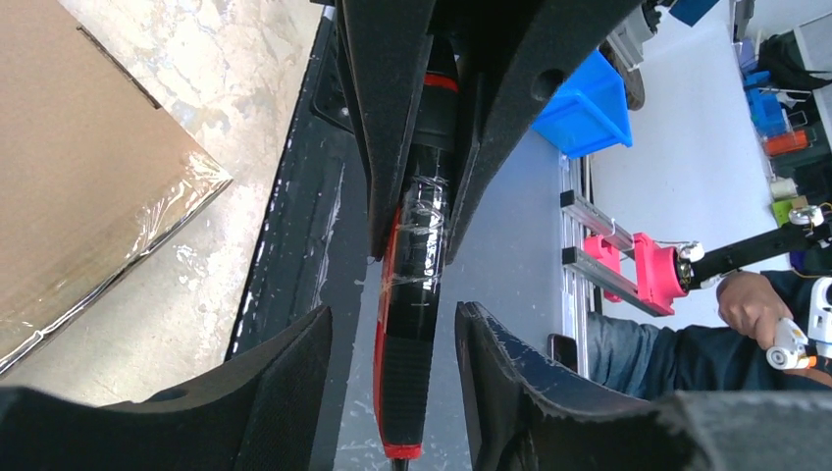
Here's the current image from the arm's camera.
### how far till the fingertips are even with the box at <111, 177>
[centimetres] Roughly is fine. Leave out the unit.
11

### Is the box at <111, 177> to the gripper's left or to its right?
left

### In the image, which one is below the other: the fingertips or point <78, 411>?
point <78, 411>

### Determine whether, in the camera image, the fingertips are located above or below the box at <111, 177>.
below

